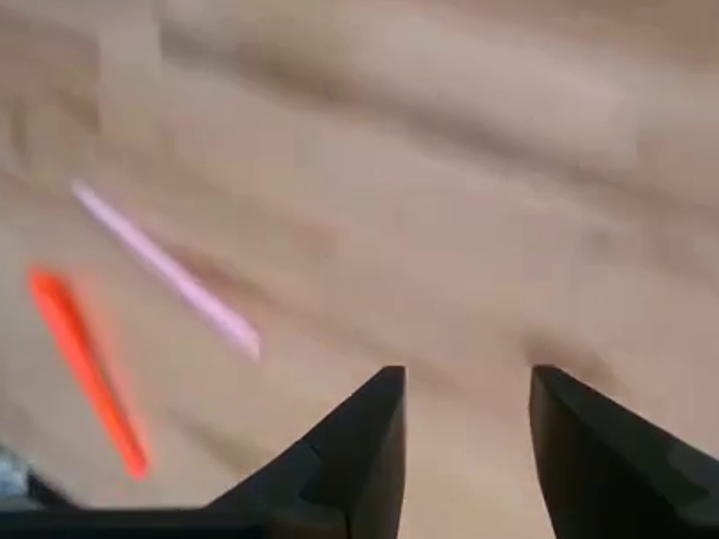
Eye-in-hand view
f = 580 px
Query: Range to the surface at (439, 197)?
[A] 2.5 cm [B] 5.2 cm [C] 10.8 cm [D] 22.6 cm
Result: [D] 22.6 cm
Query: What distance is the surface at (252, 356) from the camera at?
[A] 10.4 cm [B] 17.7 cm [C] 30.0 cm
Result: [C] 30.0 cm
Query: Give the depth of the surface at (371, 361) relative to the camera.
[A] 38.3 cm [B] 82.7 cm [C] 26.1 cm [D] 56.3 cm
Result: [C] 26.1 cm
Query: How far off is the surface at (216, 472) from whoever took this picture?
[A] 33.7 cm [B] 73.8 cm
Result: [A] 33.7 cm
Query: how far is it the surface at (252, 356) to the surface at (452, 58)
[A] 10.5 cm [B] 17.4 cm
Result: [B] 17.4 cm
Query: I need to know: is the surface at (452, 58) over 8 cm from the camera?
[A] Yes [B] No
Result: [A] Yes
